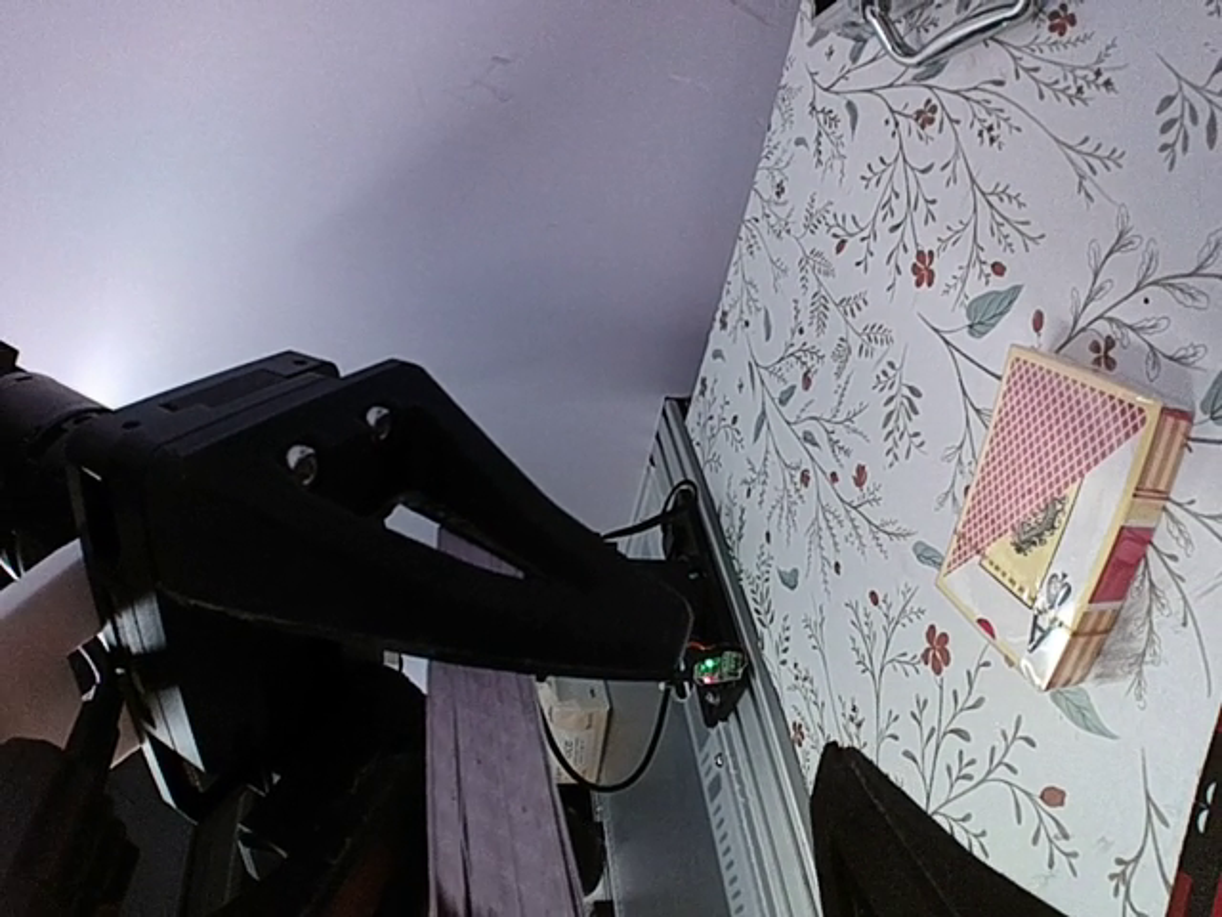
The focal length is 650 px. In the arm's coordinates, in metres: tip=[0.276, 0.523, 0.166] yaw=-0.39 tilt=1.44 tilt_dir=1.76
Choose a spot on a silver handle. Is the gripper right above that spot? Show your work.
Silver handle: at (982, 23)
Going straight down, the gripper lands at: (622, 788)
Error right in the picture ≈ 0.064 m
Error up in the picture ≈ 0.242 m
Picture right, in the arm's axes = (cos(yaw), sin(yaw)) = (cos(-0.39), sin(-0.39)) = (0.925, -0.380)
Picture up, in the arm's axes = (-sin(yaw), cos(yaw)) = (0.380, 0.925)
Move = error right × picture right + error up × picture up = 0.064 × (0.925, -0.380) + 0.242 × (0.380, 0.925) = (0.151, 0.200) m
Goal = tip + move = (0.276, 0.523) + (0.151, 0.200) = (0.427, 0.723) m
Distance to move = √(0.151² + 0.200²) = 0.251 m
Lined up (within 0.02 m)? 0.251 ≥ 0.02, so no
